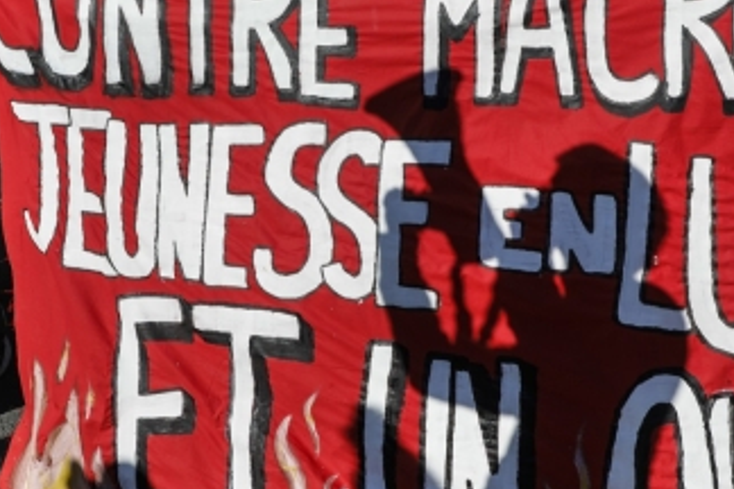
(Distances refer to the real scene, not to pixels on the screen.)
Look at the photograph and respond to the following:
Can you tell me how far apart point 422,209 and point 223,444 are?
0.79 m

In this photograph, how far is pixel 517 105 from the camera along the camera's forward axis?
103 inches

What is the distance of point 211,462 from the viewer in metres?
2.96

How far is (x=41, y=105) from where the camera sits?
3107mm

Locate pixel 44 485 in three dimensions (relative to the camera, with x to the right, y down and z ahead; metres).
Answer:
(-0.86, 0.65, 3.14)

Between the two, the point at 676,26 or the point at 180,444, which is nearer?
the point at 676,26

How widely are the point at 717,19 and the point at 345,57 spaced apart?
84 cm

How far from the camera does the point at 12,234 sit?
10.7 ft

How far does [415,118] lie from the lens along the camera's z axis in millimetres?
2707

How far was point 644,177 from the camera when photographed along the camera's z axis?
8.27 ft

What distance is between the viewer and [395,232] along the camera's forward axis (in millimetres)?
2724

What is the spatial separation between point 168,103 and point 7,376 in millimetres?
1852

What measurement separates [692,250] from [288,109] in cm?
99

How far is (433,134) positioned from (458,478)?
0.79 metres

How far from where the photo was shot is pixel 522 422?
8.69 feet

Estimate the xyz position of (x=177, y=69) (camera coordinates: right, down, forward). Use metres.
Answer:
(-0.47, -0.44, 2.91)

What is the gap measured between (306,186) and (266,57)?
331mm

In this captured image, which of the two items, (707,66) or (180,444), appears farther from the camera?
(180,444)

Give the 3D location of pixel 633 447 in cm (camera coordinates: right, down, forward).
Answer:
(57, 44, 257)

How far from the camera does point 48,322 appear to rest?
125 inches
